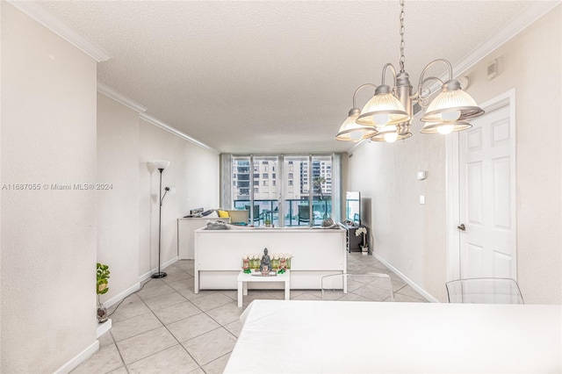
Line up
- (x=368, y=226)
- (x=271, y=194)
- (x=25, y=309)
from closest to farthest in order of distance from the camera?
1. (x=25, y=309)
2. (x=368, y=226)
3. (x=271, y=194)

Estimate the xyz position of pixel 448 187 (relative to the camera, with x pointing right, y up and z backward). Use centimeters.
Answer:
(173, 0, -259)

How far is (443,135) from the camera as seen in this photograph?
265 centimetres

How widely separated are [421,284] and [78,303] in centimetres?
358

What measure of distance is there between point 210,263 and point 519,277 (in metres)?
3.15

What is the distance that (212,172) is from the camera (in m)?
7.30

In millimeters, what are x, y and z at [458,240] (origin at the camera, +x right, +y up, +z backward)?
(1800, -538, -2531)

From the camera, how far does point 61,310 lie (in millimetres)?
1819

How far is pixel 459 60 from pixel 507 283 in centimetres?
192

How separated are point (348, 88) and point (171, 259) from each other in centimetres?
418

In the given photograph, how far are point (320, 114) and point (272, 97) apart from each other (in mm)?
1007

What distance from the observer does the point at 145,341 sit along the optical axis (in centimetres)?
226

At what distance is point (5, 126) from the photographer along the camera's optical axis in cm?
149

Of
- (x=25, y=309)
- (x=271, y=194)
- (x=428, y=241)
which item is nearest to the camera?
(x=25, y=309)

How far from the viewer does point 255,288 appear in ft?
11.4

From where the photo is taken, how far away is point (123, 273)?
3182 millimetres

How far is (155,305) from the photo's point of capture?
3.01 metres

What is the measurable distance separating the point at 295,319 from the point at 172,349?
62.2 inches

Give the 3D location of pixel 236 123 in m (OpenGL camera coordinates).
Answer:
(-0.78, 1.12, -4.40)

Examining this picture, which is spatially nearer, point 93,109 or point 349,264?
point 93,109

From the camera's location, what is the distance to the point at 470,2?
159cm

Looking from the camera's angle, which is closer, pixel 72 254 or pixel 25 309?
pixel 25 309

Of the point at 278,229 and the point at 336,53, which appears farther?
the point at 278,229
